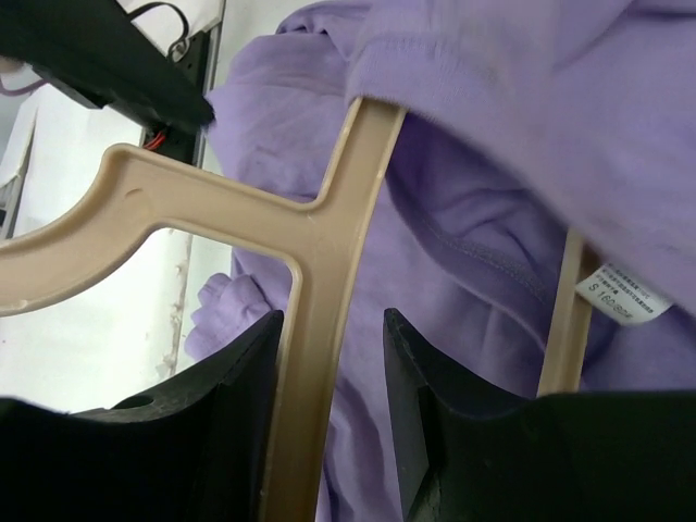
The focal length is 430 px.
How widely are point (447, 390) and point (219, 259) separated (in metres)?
0.290

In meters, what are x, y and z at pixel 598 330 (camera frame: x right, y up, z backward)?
(0.096, -0.025, -0.164)

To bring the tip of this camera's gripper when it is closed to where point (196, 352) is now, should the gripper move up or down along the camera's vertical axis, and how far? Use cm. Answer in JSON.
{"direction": "down", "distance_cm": 3.4}

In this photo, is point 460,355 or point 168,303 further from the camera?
point 168,303

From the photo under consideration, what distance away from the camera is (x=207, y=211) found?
0.359 ft

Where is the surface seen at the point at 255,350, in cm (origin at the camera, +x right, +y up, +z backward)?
(-2.3, -2.1, -10.4)

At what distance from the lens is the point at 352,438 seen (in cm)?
19.8

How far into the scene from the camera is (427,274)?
197 millimetres

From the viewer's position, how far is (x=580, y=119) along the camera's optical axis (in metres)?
0.167

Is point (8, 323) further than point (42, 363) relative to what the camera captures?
Yes

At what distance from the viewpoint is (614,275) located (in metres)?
0.149

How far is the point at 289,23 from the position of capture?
319 millimetres

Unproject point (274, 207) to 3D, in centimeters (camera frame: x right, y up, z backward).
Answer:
(-2.0, 1.5, -11.5)

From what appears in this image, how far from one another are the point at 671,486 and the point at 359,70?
0.392 ft

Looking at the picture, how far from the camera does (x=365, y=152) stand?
4.91 inches

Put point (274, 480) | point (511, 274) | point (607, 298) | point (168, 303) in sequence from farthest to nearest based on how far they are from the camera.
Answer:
1. point (168, 303)
2. point (511, 274)
3. point (607, 298)
4. point (274, 480)

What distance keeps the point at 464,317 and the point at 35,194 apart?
0.728m

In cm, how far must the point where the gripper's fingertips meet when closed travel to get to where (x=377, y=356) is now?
6.3

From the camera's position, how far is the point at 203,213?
109 mm

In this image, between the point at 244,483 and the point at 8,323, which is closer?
the point at 244,483

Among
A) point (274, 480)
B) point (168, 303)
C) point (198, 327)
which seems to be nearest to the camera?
point (274, 480)

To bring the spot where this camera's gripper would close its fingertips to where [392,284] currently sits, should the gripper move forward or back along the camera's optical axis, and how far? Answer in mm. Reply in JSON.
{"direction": "forward", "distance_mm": 66}

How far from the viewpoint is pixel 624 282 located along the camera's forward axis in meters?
0.148

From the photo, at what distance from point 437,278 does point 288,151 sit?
0.126 meters

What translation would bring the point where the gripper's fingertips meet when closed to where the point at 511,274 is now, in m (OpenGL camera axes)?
(0.072, 0.015, -0.029)

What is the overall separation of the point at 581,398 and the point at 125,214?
103 mm

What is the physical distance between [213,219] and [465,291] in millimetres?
120
